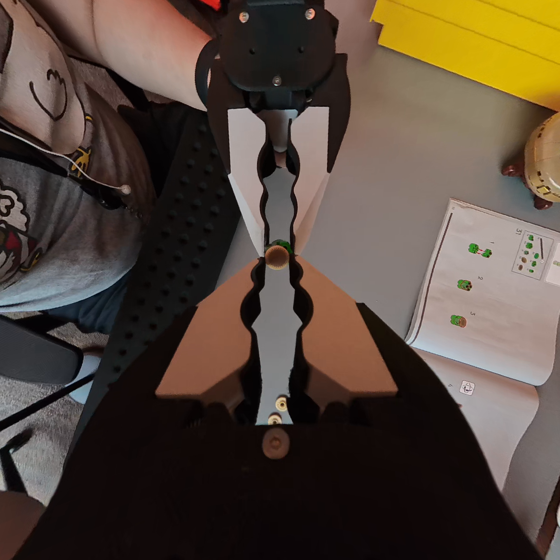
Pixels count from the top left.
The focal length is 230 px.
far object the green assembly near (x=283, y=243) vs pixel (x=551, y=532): pixel (x=551, y=532)
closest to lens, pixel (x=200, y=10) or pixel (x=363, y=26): pixel (x=363, y=26)
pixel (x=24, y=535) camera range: 0.214 m
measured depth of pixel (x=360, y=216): 0.301 m
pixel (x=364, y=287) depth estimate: 0.302 m
